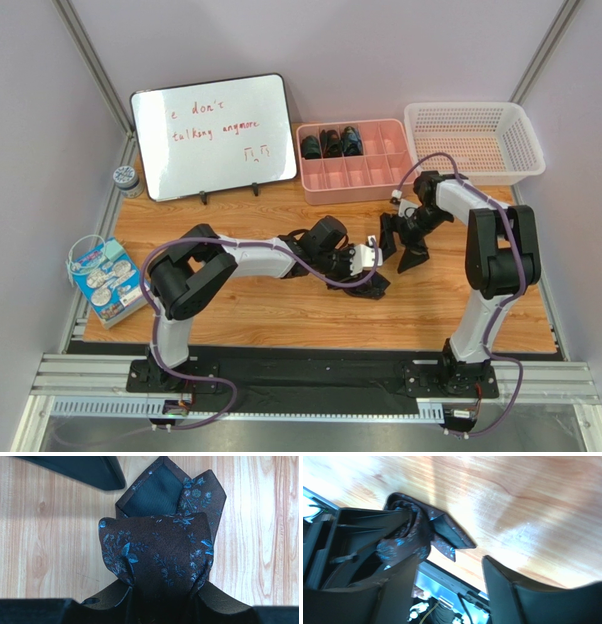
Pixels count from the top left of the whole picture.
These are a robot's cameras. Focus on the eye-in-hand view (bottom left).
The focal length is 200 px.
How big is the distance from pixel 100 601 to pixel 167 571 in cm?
3.7

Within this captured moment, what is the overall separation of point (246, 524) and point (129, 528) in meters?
0.100

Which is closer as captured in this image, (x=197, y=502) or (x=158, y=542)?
(x=158, y=542)

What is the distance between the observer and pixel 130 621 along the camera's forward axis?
0.078m

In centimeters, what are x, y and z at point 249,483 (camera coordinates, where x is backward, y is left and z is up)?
(-15.3, -8.1, 4.7)

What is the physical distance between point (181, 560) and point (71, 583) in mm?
109

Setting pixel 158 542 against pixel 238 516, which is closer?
pixel 158 542

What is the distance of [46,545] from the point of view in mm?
169

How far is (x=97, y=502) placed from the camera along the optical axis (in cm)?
16.5

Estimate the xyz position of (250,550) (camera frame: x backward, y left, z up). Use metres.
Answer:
(-0.152, -0.082, -0.008)

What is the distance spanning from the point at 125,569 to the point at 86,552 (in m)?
0.075

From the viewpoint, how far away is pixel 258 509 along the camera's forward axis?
0.152 meters

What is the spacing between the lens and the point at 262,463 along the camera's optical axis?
0.152 meters

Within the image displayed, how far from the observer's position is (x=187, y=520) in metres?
0.106

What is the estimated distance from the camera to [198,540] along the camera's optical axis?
3.88 inches

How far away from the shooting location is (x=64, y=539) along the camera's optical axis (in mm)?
167

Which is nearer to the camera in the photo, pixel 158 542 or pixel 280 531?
pixel 158 542
